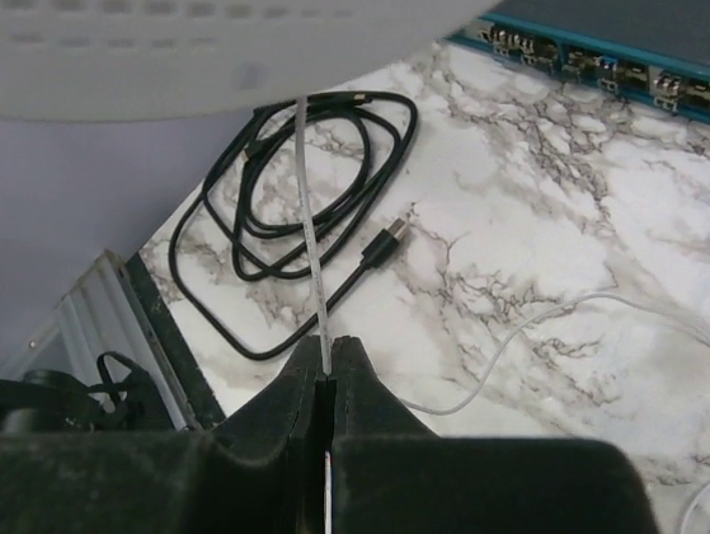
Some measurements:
From this vantage point, how far off is point <549, 307>? Answer in m. Answer: Looks like 0.300 metres.
How far is point <323, 369> to point <709, 390>? Answer in m. Answer: approx 0.226 metres
Depth to point <506, 296>, please. Answer in m. Answer: Looks like 0.317 metres.
Estimate the depth separation of point <709, 390> relative to point <363, 0>. Answer in m. Answer: I'd say 0.175 metres.
